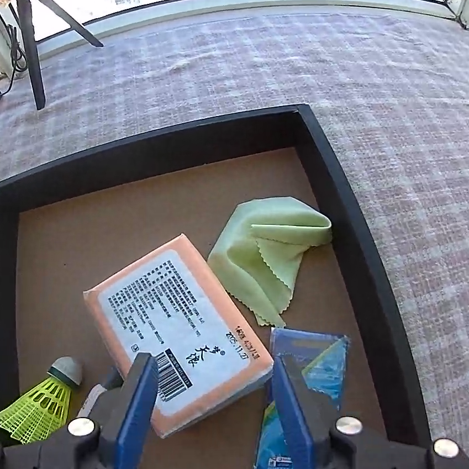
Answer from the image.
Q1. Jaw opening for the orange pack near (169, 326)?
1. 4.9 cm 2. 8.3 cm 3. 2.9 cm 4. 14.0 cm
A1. 2

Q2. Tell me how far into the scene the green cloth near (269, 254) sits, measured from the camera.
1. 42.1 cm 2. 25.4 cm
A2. 2

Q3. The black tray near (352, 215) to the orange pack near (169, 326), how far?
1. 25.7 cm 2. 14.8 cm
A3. 2

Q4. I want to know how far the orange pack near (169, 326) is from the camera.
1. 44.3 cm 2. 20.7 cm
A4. 2

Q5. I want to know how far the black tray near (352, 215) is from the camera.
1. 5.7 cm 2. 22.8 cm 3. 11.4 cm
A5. 2

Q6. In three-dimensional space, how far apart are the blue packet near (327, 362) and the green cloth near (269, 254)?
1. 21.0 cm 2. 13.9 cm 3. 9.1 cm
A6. 3

